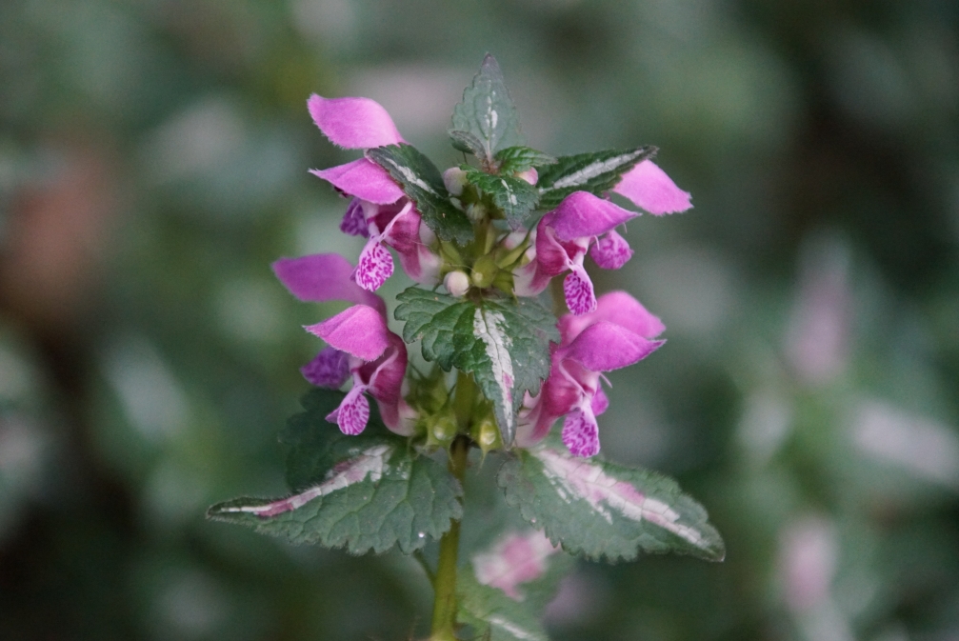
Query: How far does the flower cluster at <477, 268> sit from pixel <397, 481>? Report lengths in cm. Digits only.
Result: 2.8
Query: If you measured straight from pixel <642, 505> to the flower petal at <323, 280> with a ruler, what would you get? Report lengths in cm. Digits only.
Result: 5.1
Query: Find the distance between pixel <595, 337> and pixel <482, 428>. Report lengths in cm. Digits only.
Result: 1.8
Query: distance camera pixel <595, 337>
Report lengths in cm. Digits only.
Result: 16.7
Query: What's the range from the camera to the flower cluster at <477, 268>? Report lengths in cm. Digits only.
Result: 16.5
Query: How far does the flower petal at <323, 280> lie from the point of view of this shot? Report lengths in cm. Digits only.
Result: 17.7
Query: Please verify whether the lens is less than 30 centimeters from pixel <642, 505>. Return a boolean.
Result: True
